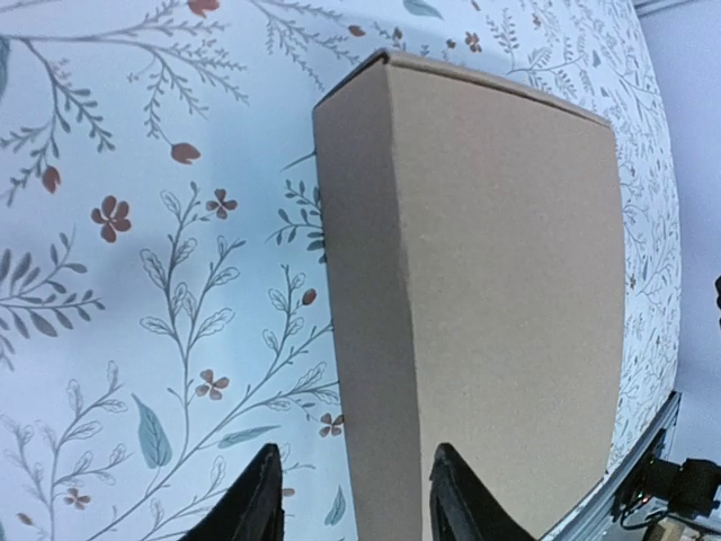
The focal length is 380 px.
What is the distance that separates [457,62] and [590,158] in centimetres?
10.0

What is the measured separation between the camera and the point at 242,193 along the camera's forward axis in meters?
0.155

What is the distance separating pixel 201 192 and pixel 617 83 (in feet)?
1.515

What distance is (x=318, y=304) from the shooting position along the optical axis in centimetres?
17.3

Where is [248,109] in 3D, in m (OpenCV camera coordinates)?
(-0.047, -0.067, 0.154)

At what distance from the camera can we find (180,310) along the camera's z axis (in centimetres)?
14.3

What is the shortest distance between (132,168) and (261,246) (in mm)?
64

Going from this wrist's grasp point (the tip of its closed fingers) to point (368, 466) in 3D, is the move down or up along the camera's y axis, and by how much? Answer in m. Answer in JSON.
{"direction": "down", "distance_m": 0.041}

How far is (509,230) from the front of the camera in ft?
0.472

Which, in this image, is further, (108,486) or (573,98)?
(573,98)

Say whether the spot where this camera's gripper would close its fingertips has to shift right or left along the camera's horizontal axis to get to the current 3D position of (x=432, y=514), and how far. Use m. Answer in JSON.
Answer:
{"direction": "right", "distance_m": 0.020}

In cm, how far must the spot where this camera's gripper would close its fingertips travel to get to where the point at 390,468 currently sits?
6.4

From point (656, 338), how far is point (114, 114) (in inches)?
24.07

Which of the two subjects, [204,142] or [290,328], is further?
[290,328]

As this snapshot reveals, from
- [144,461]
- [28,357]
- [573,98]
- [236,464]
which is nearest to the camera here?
[28,357]

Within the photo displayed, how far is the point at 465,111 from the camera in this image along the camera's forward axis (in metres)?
0.132

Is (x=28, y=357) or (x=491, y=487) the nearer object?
(x=28, y=357)

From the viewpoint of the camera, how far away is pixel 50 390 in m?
0.115

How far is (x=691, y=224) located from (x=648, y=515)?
626 millimetres

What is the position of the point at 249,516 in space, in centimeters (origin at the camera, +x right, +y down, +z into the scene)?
(-2.1, 4.9, 6.2)

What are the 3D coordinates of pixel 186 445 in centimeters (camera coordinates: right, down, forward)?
(-7.4, 7.8, 14.3)

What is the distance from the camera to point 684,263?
19.47 inches

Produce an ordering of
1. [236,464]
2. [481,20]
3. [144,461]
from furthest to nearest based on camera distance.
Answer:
[481,20] > [236,464] > [144,461]

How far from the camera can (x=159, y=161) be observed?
0.137 metres

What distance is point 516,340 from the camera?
0.486 ft

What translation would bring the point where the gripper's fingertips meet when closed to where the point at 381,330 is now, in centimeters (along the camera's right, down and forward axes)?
(0.9, -2.9, 4.5)

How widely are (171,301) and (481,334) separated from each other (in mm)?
121
